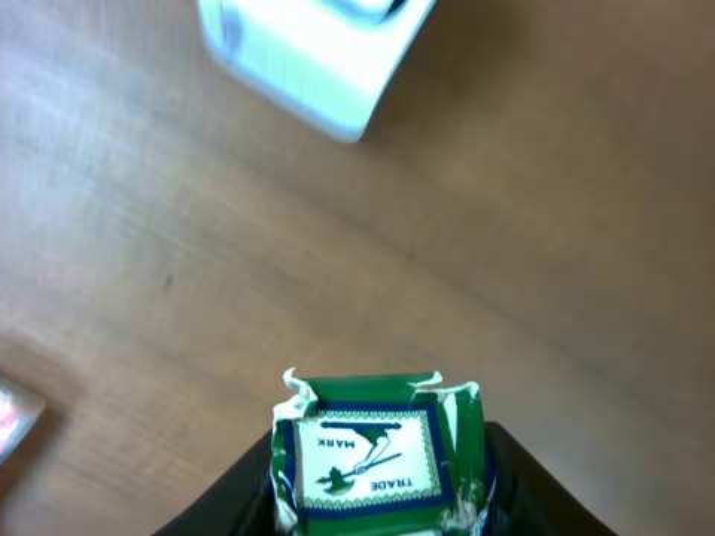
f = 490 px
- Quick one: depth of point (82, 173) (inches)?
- Roughly 9.6 in from the viewpoint.
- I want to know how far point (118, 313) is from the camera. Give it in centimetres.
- Roughly 24.2 cm.
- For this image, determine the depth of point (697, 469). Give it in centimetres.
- Estimated at 26.5 cm.
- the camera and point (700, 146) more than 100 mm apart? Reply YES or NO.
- YES
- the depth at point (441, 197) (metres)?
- Approximately 0.258 m.
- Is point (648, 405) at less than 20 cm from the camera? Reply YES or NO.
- NO
